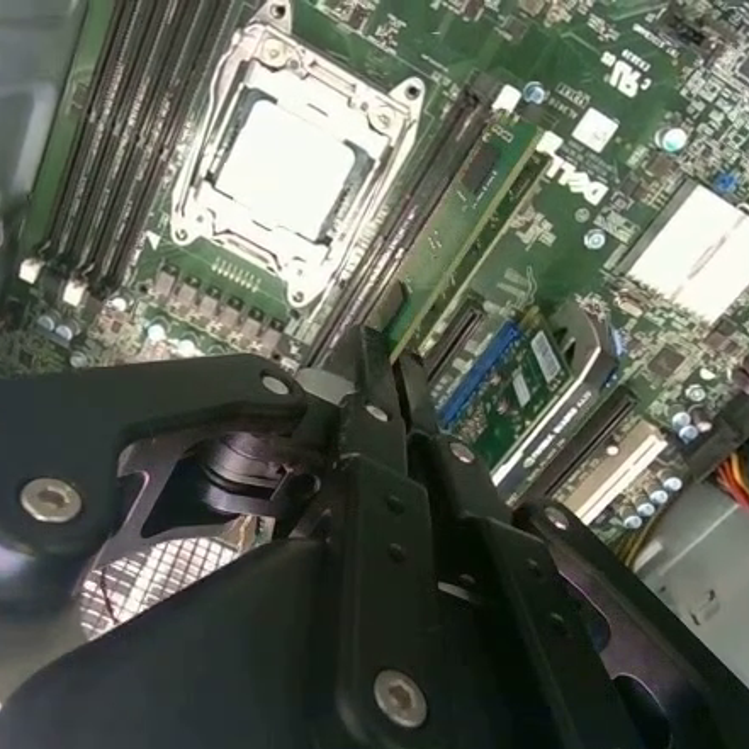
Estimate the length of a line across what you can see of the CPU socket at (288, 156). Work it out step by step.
Physical size: about 8.2 cm
Opposite edges: (236, 253), (337, 67)
Apparent size = sqrt((337 - 236)^2 + (253 - 67)^2) = 212 px
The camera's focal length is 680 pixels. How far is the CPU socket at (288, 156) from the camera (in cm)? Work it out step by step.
Depth = focal length * physical size / apparent size = 680 * 8.2 / 212 = 26.3 cm
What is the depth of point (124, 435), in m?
0.089
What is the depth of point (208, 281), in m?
0.294
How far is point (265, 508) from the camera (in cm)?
11.5
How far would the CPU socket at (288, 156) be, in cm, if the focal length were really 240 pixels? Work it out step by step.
Depth = focal length * physical size / apparent size = 240 * 8.2 / 212 = 9.3 cm
